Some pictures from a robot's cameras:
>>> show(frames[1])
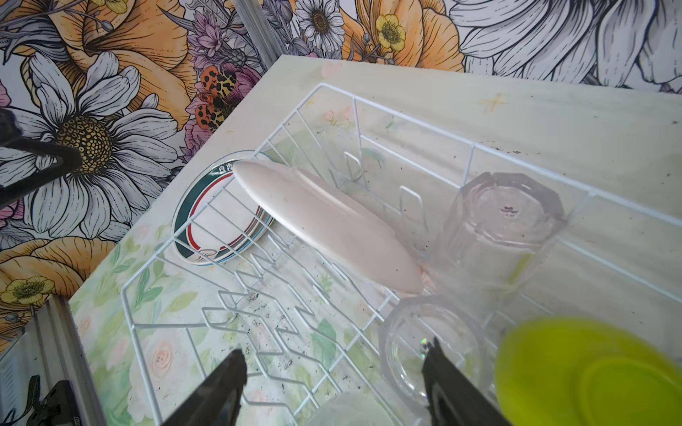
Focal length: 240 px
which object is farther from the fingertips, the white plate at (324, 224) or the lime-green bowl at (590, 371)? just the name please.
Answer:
The lime-green bowl.
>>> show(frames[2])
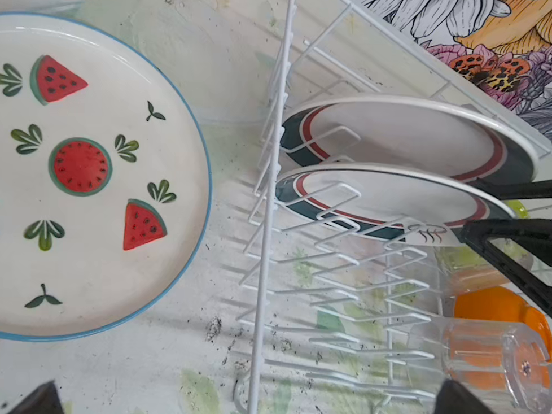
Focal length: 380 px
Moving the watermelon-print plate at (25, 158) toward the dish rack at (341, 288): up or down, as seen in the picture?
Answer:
Down.
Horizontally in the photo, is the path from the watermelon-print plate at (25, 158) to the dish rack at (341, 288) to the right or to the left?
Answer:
Right.
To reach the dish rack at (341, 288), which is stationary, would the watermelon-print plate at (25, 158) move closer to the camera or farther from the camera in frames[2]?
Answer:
Farther.
